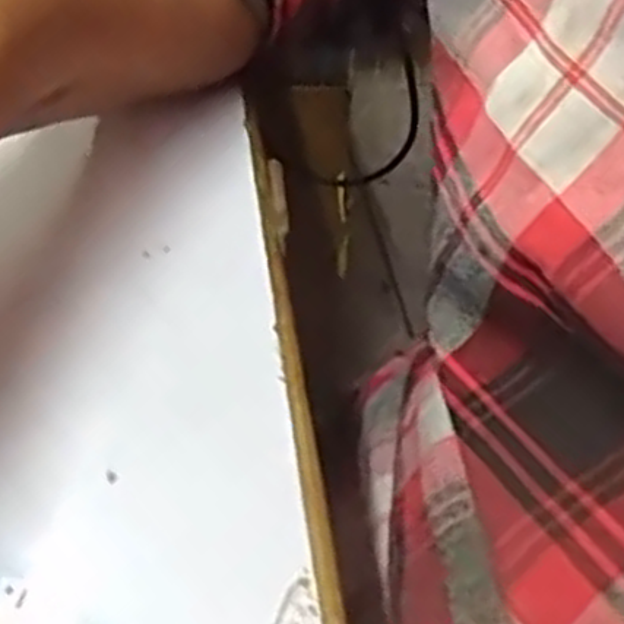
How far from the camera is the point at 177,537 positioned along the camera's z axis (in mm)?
192

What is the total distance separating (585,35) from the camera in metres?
0.23

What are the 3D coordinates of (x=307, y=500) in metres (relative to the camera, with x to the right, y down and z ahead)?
(-0.001, 0.035, 0.201)

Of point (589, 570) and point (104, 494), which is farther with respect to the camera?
point (589, 570)

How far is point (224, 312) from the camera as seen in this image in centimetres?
24.5

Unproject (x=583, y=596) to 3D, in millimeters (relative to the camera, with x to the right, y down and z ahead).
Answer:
(55, 57, 226)

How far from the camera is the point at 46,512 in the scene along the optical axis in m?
0.20

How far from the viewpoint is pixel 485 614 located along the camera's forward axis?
9.97 inches

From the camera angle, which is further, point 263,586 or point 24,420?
point 24,420

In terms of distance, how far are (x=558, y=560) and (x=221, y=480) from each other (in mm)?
76

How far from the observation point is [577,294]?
234 mm

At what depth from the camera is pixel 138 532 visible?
0.19 m

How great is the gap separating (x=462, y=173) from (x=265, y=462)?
3.91 inches

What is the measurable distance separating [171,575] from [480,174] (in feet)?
0.41

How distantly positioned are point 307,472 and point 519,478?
62 mm

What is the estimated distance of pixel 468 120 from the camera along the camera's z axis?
0.26m

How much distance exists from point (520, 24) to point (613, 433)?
98mm

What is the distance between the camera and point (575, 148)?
0.23 meters

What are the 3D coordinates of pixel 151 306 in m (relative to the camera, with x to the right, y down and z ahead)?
(-0.039, -0.002, 0.247)
